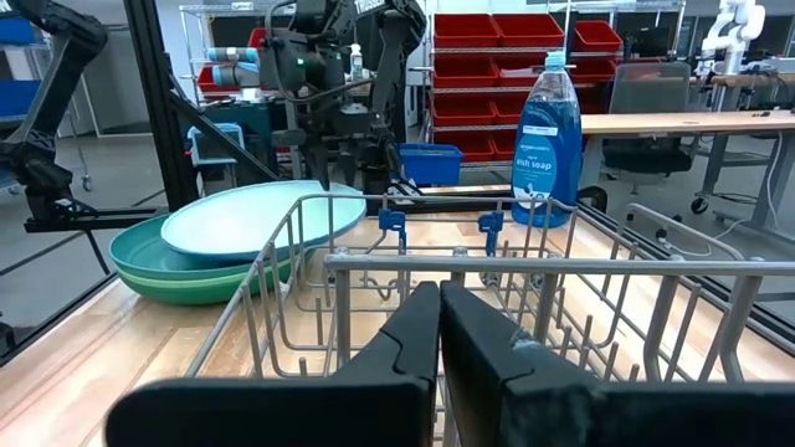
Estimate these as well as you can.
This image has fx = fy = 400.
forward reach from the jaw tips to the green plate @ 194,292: 29 cm
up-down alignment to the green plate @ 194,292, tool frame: down by 17 cm
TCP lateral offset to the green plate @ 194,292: left by 23 cm
